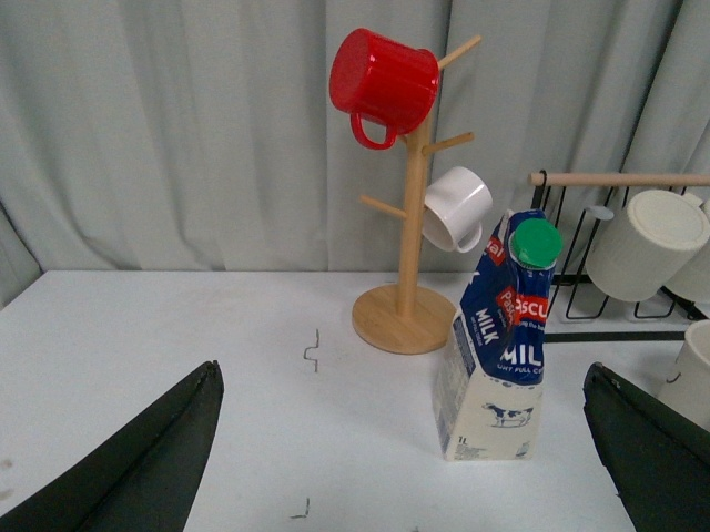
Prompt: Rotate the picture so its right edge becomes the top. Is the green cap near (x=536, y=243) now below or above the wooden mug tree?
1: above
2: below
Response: 1

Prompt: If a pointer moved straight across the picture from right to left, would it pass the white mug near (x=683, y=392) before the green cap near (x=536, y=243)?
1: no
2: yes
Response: 2

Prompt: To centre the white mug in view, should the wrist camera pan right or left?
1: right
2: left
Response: 1

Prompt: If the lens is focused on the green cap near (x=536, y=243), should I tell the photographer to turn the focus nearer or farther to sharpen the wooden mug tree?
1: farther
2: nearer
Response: 1

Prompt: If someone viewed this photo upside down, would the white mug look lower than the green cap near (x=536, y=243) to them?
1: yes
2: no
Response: 2

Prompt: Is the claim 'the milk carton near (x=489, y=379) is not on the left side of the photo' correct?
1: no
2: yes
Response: 2

